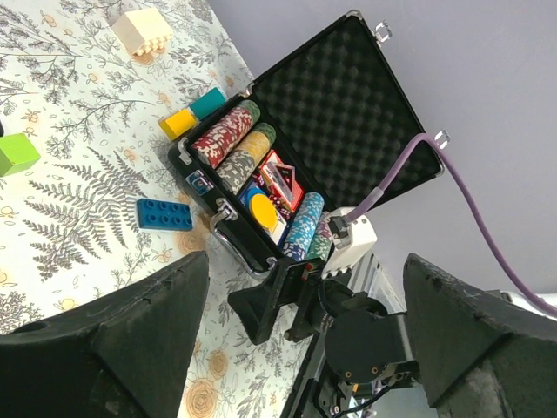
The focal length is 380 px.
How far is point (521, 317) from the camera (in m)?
0.08
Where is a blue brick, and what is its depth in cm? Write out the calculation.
Location: (161, 215)
Opposite edges: (138, 213), (191, 216)
Size in the image = sqrt((191 - 138)**2 + (216 - 213)**2) = 53 px
Physical size ~ 6.2 cm
Distance = focal length * physical size / size in the image = 380 * 6.2 / 53 = 44.5 cm
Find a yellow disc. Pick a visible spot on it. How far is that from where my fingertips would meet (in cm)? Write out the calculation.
Where the fingertips would meet: pixel (302, 260), depth ~ 14.9 cm
Yellow disc: pixel (264, 212), depth ~ 51.7 cm
Ahead = object depth - fingertip depth = 51.7 - 14.9 = 36.8 cm
Right of the fingertips ~ -5.8 cm
Down from the fingertips ~ -1.9 cm
Distance = sqrt(ahead**2 + right**2 + down**2) = sqrt(36.8**2 + (-5.8)**2 + (-1.9)**2) = 37.3 cm
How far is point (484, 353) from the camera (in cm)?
8.0
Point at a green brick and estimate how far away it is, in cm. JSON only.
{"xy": [10, 151], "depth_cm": 29.8}
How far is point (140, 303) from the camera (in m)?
0.09
